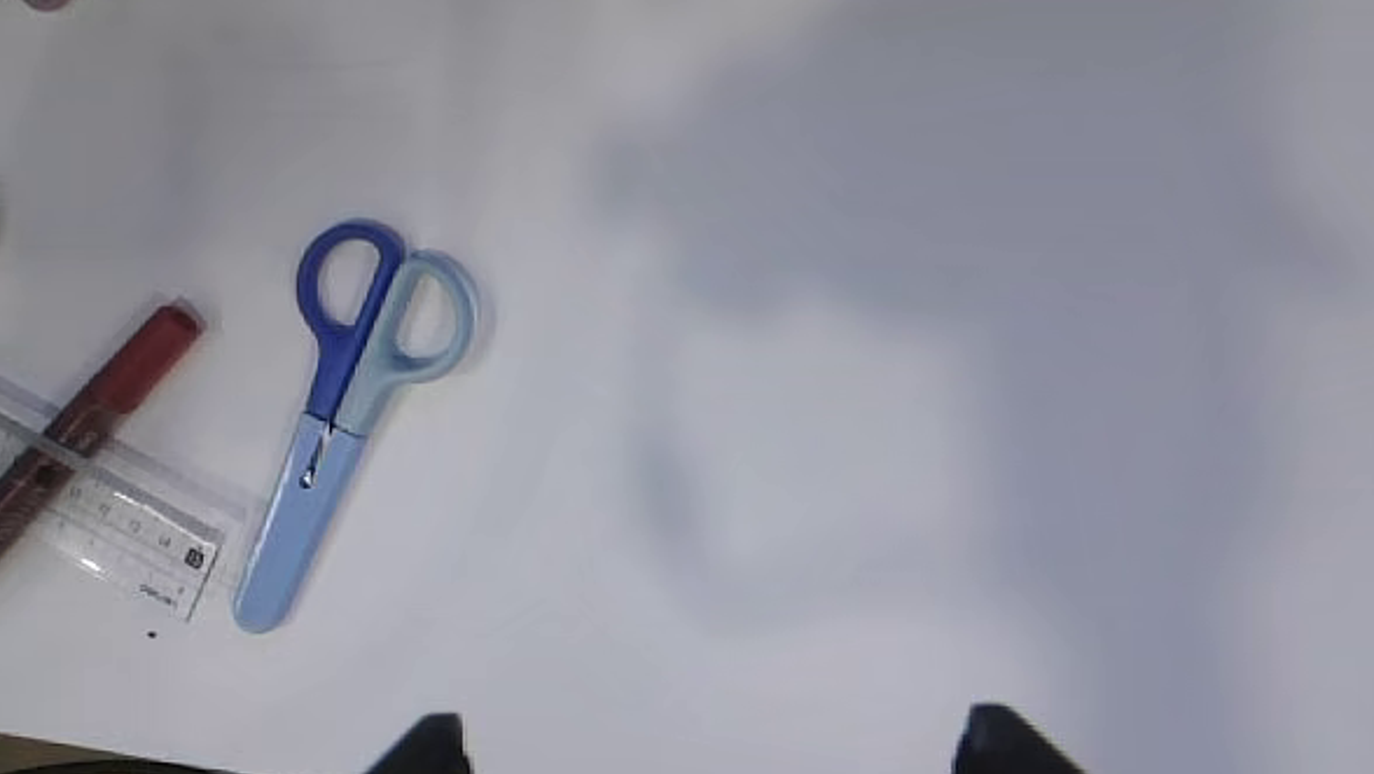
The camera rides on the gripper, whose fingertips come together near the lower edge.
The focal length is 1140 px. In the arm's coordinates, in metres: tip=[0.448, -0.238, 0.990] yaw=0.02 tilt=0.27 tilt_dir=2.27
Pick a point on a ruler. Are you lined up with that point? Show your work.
Ruler: pixel (127, 534)
Spot straight below the gripper: (814, 443)
Error right in the image ≈ -0.203 m
Error up in the image ≈ -0.033 m
Image right, in the arm's axes = (cos(yaw), sin(yaw)) = (cos(0.02), sin(0.02)) = (1.000, 0.020)
Image up, in the arm's axes = (-sin(yaw), cos(yaw)) = (-0.020, 1.000)
Move = error right × image right + error up × image up = -0.203 × (1.000, 0.020) + (-0.033) × (-0.020, 1.000) = (-0.202, -0.037) m
New position = tip + move = (0.448, -0.238) + (-0.202, -0.037) = (0.246, -0.275) m
Distance to move = √((-0.202)² + (-0.037)²) = 0.205 m
Lined up (within 0.02 m)? 0.205 ≥ 0.02, so no
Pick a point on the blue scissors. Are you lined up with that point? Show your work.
Blue scissors: pixel (365, 363)
Spot straight below the gripper: (814, 443)
Error right in the image ≈ -0.124 m
Error up in the image ≈ 0.019 m
Image right, in the arm's axes = (cos(yaw), sin(yaw)) = (cos(0.02), sin(0.02)) = (1.000, 0.020)
Image up, in the arm's axes = (-sin(yaw), cos(yaw)) = (-0.020, 1.000)
Move = error right × image right + error up × image up = -0.124 × (1.000, 0.020) + 0.019 × (-0.020, 1.000) = (-0.124, 0.017) m
New position = tip + move = (0.448, -0.238) + (-0.124, 0.017) = (0.324, -0.221) m
Distance to move = √((-0.124)² + 0.017²) = 0.125 m
Lined up (within 0.02 m)? 0.125 ≥ 0.02, so no
